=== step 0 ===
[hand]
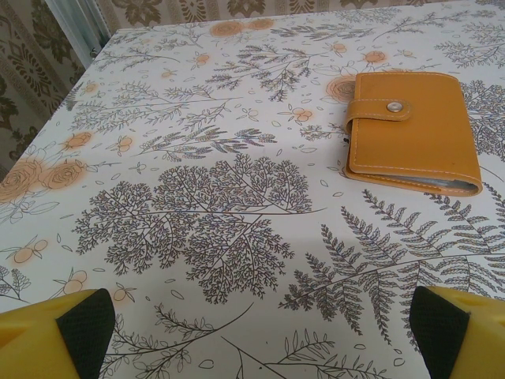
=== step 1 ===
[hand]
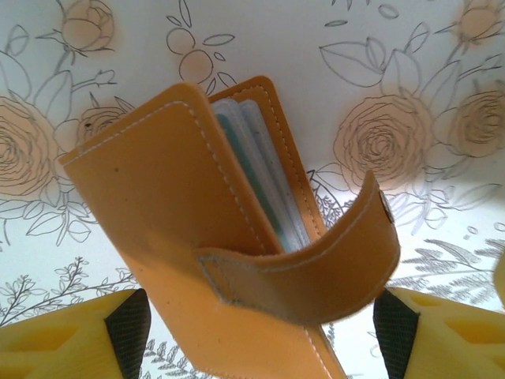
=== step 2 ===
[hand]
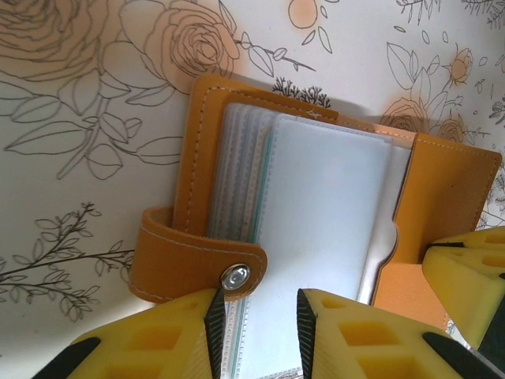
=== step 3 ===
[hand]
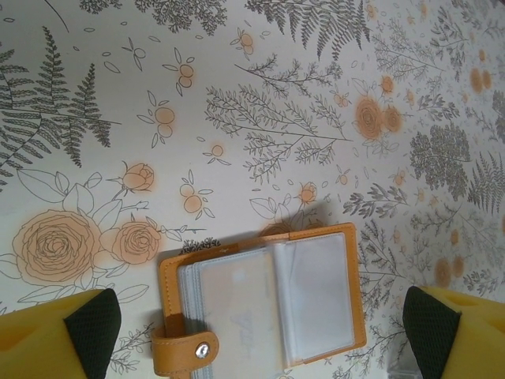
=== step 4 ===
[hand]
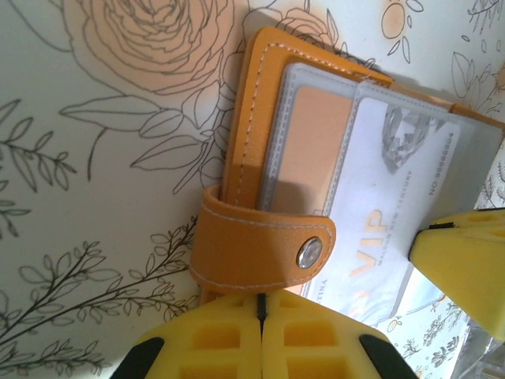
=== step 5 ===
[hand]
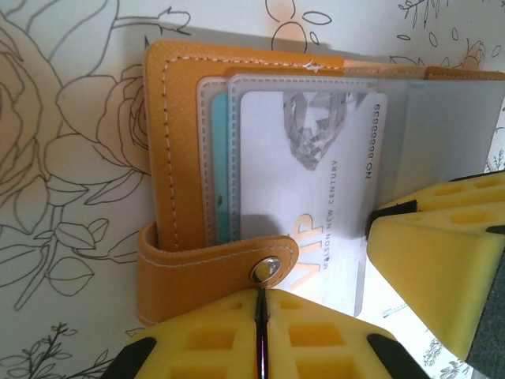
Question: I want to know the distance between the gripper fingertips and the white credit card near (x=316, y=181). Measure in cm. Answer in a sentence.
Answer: Measured from the fingertips, the white credit card near (x=316, y=181) is 4.1cm away.

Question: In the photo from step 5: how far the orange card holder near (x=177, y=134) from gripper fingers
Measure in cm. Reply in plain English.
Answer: Straight-line range from the fingertips to the orange card holder near (x=177, y=134): 5.6cm.

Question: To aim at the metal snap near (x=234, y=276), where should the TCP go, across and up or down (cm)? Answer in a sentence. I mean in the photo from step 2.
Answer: To aim the arm at the metal snap near (x=234, y=276), jog it 0.8cm to the left and 1.0cm up.

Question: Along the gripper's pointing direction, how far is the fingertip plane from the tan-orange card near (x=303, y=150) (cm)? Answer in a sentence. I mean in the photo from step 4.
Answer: The gripper's remaining advance to be level with the tan-orange card near (x=303, y=150) is 1.4cm.

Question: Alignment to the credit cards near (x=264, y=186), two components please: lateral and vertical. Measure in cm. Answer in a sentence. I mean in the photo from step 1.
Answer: For a straight-on approach to the credit cards near (x=264, y=186), shift the end effector 0.1cm to the right and 2.6cm up.

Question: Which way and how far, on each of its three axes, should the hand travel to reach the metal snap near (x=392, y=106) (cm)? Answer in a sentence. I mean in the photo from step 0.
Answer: In the tool frame, the metal snap near (x=392, y=106) is offset from the fingertips by 8.8cm to the right, 3.3cm up and 13.7cm forward.

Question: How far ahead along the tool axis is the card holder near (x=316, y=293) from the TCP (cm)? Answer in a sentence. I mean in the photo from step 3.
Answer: The along-axis distance from the fingertips to the card holder near (x=316, y=293) works out to 11.0cm.

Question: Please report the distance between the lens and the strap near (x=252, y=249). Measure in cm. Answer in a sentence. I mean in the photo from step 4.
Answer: The strap near (x=252, y=249) lies at roughly 7.4cm from the camera.

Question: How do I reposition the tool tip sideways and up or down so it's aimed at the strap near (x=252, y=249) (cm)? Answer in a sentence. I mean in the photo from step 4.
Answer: The sideways and vertical offset from the gripper's axis to the strap near (x=252, y=249) is 0.2cm to the left and 2.7cm up.

